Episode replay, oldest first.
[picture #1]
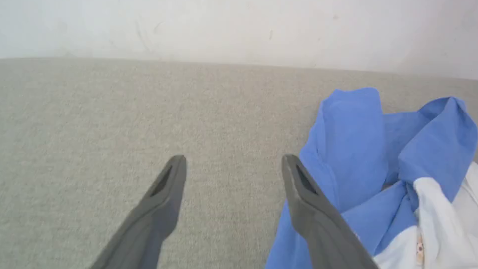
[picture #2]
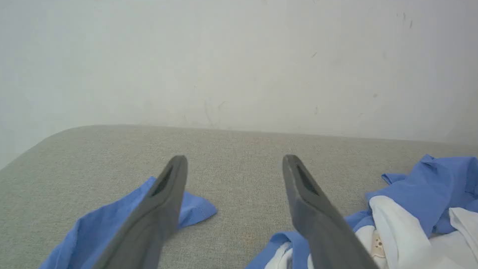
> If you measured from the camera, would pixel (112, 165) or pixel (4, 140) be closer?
pixel (112, 165)
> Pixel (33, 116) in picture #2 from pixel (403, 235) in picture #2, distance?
about 84.7 cm
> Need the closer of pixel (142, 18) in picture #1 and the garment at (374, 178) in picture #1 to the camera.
the garment at (374, 178) in picture #1
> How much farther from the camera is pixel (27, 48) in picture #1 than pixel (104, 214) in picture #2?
23.5 cm
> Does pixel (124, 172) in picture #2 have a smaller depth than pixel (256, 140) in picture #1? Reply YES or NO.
NO
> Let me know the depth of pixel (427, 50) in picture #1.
about 57.5 cm
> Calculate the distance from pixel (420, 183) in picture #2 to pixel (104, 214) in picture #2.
about 35.4 cm
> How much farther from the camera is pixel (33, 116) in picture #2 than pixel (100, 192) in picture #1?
43.9 cm
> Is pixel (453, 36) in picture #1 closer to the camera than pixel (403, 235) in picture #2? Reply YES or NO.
NO
